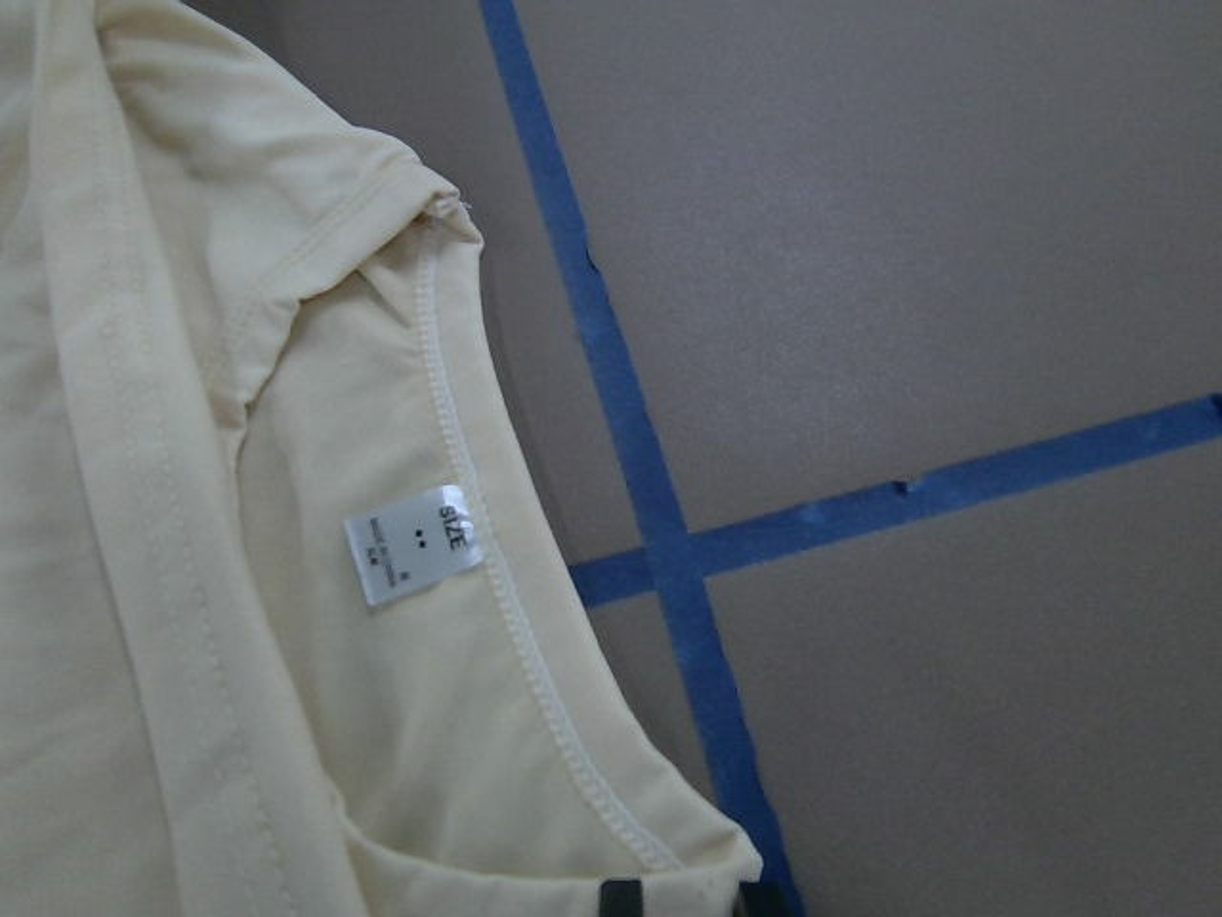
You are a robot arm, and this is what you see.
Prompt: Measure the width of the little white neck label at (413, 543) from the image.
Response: ~2.6 cm

